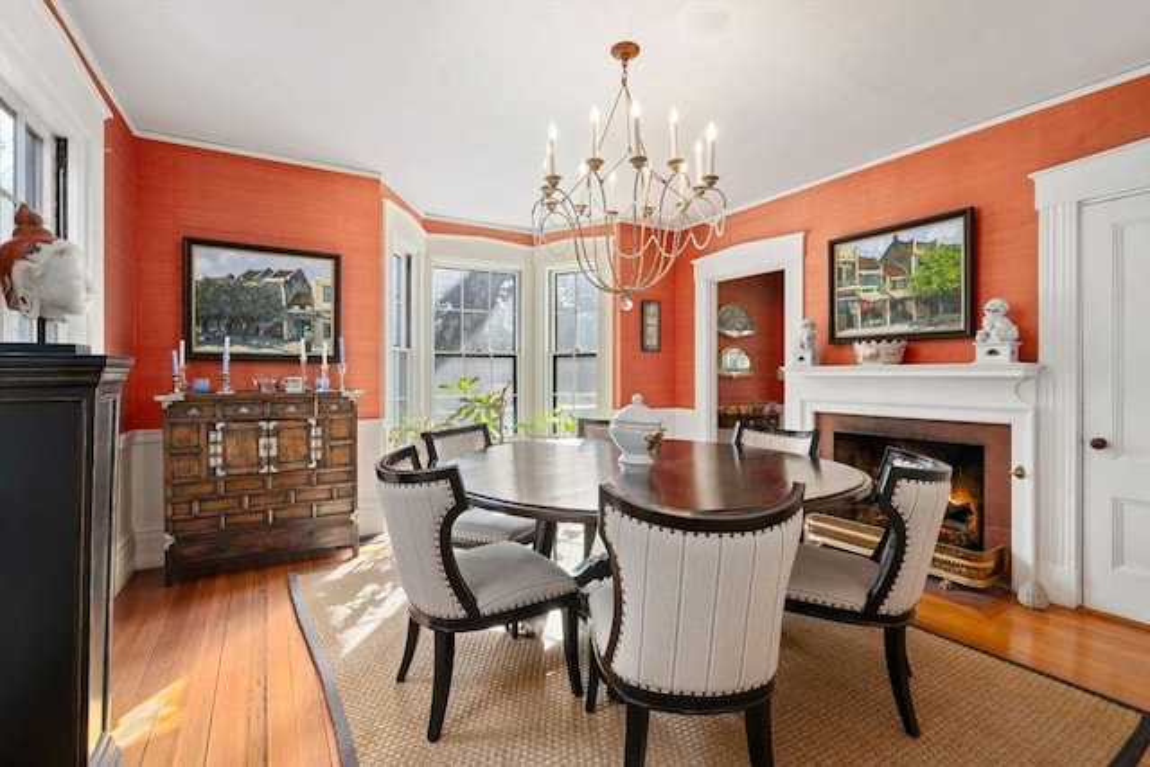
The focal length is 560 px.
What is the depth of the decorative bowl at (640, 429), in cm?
235.7
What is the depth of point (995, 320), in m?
3.047
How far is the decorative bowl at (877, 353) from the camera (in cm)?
362.3
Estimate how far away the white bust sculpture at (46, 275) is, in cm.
136.1
